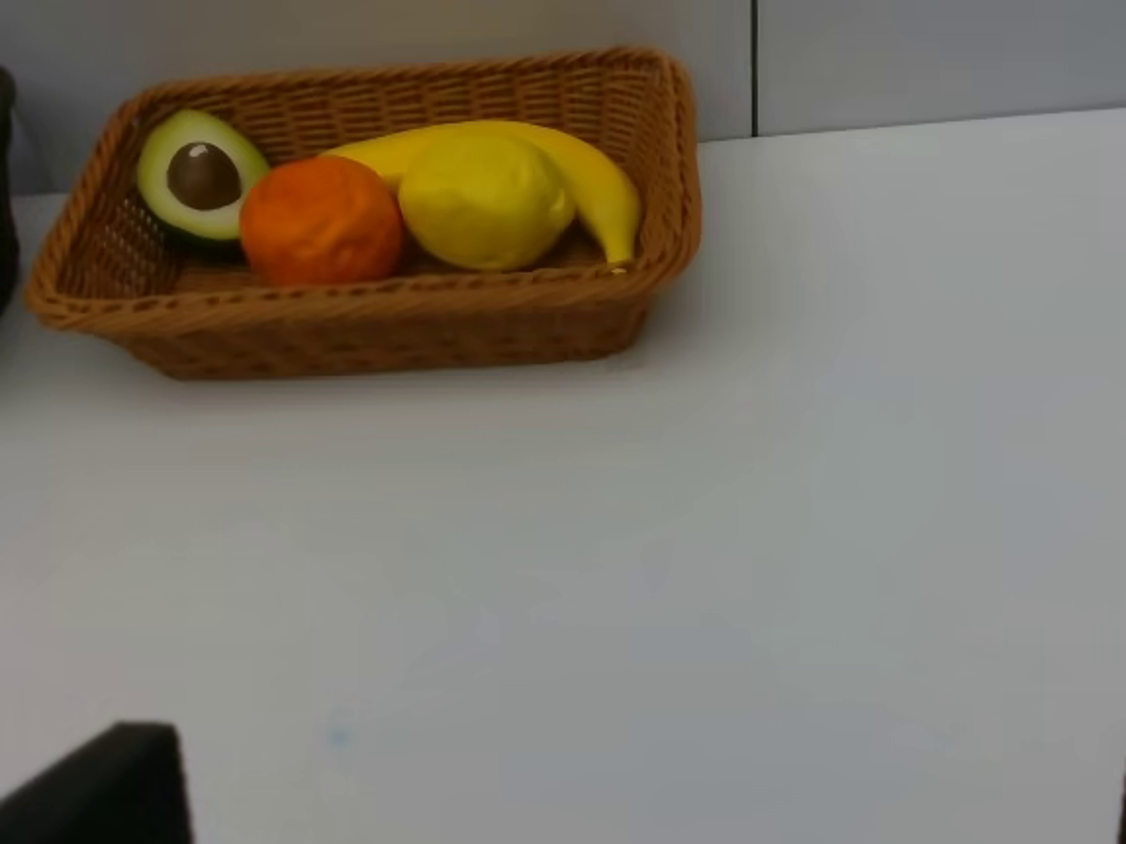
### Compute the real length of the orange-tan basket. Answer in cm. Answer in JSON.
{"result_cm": 29.6}

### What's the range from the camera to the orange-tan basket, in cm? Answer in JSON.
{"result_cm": 52.6}

